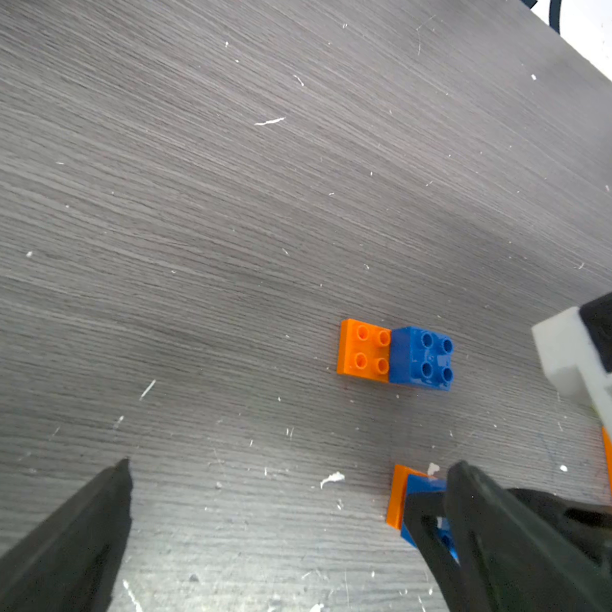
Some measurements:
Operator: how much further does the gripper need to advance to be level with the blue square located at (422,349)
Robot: about 4.2 inches
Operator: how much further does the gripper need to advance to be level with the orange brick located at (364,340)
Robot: about 4.6 inches
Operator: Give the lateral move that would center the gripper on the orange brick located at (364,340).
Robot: 2.1 inches right
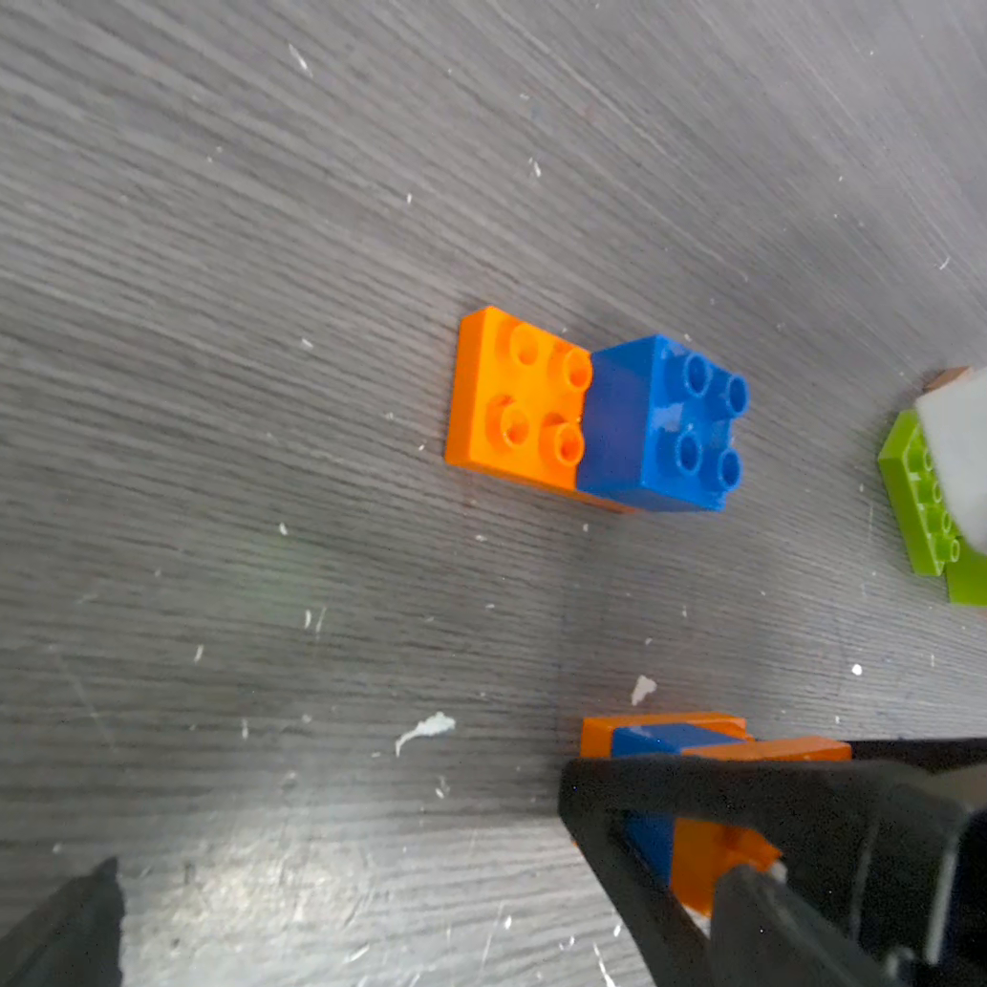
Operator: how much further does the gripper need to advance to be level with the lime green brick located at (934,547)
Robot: about 7.5 inches
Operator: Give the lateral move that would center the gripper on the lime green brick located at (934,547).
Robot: 9.3 inches right
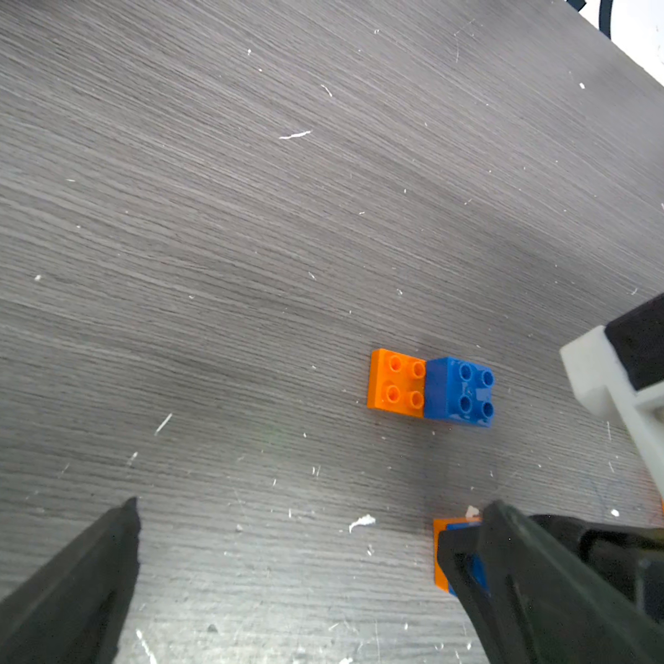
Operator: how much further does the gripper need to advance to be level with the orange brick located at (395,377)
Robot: about 4.5 inches
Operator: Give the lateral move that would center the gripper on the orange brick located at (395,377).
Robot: 2.2 inches right
